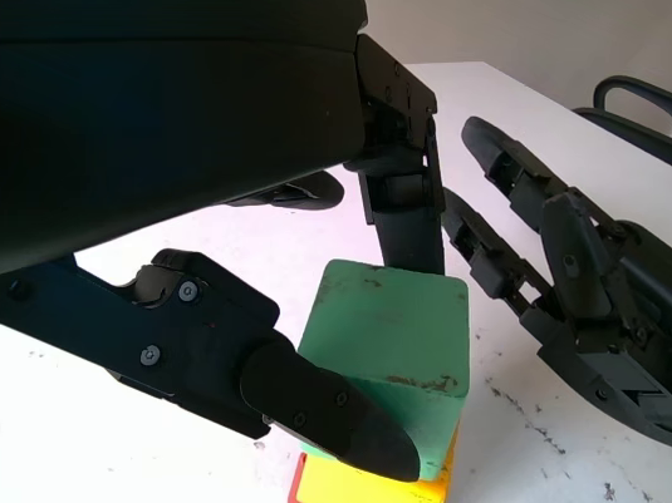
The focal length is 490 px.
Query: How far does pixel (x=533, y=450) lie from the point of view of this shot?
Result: 28.4 centimetres
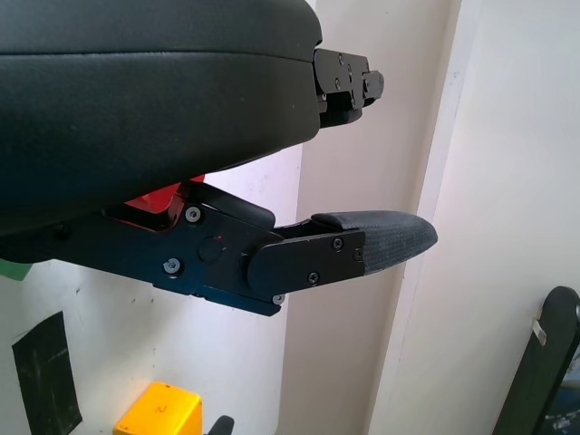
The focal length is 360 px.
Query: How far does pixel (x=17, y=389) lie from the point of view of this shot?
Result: 17.5 centimetres
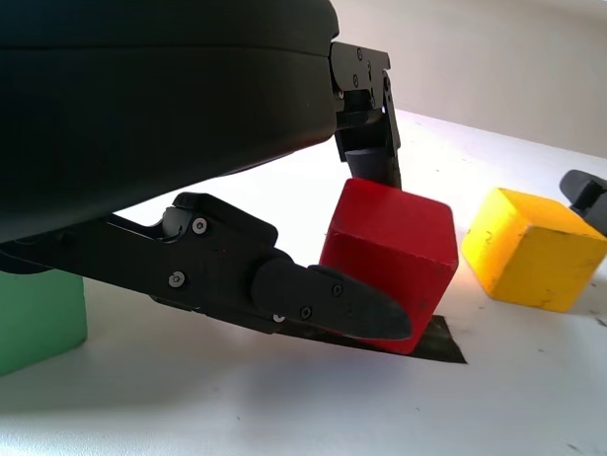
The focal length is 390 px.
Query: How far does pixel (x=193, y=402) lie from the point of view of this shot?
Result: 12.2 centimetres
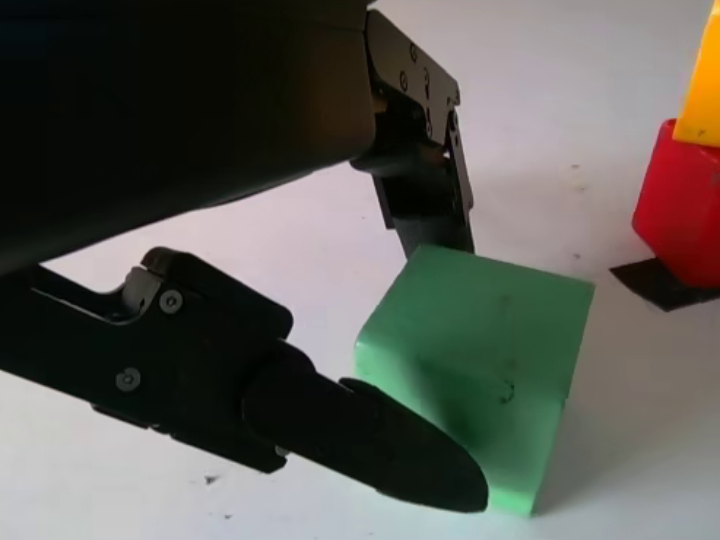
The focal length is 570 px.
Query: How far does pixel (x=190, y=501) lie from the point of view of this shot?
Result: 16.3 centimetres
